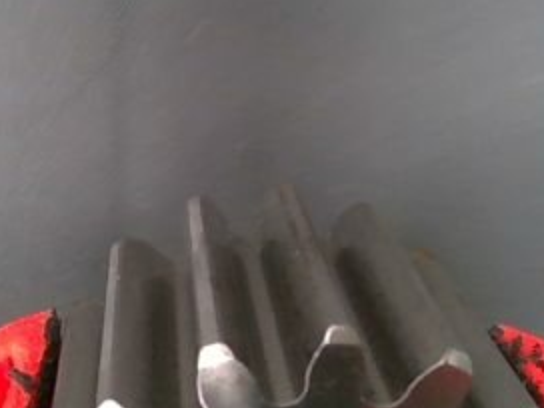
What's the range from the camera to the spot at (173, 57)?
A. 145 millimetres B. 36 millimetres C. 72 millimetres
A. 145 millimetres
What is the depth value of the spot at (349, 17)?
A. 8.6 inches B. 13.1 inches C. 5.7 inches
C. 5.7 inches
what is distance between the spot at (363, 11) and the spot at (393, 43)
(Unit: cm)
0.8 centimetres.
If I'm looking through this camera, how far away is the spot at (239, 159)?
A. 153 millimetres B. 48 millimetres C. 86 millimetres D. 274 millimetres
A. 153 millimetres
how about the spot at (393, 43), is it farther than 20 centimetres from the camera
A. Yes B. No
B. No
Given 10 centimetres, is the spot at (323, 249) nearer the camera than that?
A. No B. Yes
B. Yes
